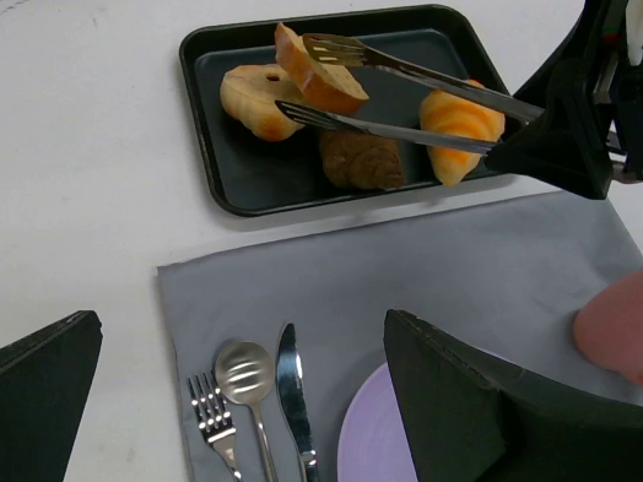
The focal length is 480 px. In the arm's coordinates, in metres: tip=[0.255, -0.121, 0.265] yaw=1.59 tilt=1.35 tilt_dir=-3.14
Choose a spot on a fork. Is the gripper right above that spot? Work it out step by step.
Fork: at (219, 427)
Spot straight below the gripper: (227, 429)
Error right in the image: about -0.007 m
Error up in the image: about 0.002 m
Image right, in the arm's axes = (cos(yaw), sin(yaw)) = (cos(1.59), sin(1.59)) = (-0.019, 1.000)
Image up, in the arm's axes = (-sin(yaw), cos(yaw)) = (-1.000, -0.019)
Move = error right * image right + error up * image up = -0.007 * (-0.019, 1.000) + 0.002 * (-1.000, -0.019) = (-0.002, -0.007) m
Target = tip + move = (0.255, -0.121) + (-0.002, -0.007) = (0.253, -0.128) m
Distance to move = sqrt((-0.002)^2 + (-0.007)^2) = 0.007 m
Lined up (within 0.02 m)? 0.007 < 0.02, so yes
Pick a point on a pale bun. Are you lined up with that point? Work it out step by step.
Pale bun: at (254, 96)
Spot straight below the gripper: (227, 429)
Error right in the image: about 0.018 m
Error up in the image: about 0.290 m
Image right, in the arm's axes = (cos(yaw), sin(yaw)) = (cos(1.59), sin(1.59)) = (-0.019, 1.000)
Image up, in the arm's axes = (-sin(yaw), cos(yaw)) = (-1.000, -0.019)
Move = error right * image right + error up * image up = 0.018 * (-0.019, 1.000) + 0.290 * (-1.000, -0.019) = (-0.290, 0.012) m
Target = tip + move = (0.255, -0.121) + (-0.290, 0.012) = (-0.035, -0.109) m
Distance to move = sqrt((-0.290)^2 + 0.012^2) = 0.290 m
Lined up (within 0.02 m)? 0.290 >= 0.02, so no
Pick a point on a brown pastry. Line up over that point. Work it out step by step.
Brown pastry: at (363, 158)
Spot straight below the gripper: (227, 429)
Error right in the image: about 0.114 m
Error up in the image: about 0.222 m
Image right, in the arm's axes = (cos(yaw), sin(yaw)) = (cos(1.59), sin(1.59)) = (-0.019, 1.000)
Image up, in the arm's axes = (-sin(yaw), cos(yaw)) = (-1.000, -0.019)
Move = error right * image right + error up * image up = 0.114 * (-0.019, 1.000) + 0.222 * (-1.000, -0.019) = (-0.224, 0.110) m
Target = tip + move = (0.255, -0.121) + (-0.224, 0.110) = (0.031, -0.011) m
Distance to move = sqrt((-0.224)^2 + 0.110^2) = 0.250 m
Lined up to begin with (within 0.02 m)? 0.250 >= 0.02, so no
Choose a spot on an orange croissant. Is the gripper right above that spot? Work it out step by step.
Orange croissant: at (462, 119)
Spot straight below the gripper: (227, 429)
Error right in the image: about 0.214 m
Error up in the image: about 0.275 m
Image right, in the arm's axes = (cos(yaw), sin(yaw)) = (cos(1.59), sin(1.59)) = (-0.019, 1.000)
Image up, in the arm's axes = (-sin(yaw), cos(yaw)) = (-1.000, -0.019)
Move = error right * image right + error up * image up = 0.214 * (-0.019, 1.000) + 0.275 * (-1.000, -0.019) = (-0.279, 0.209) m
Target = tip + move = (0.255, -0.121) + (-0.279, 0.209) = (-0.024, 0.088) m
Distance to move = sqrt((-0.279)^2 + 0.209^2) = 0.349 m
Lined up (within 0.02 m)? 0.349 >= 0.02, so no
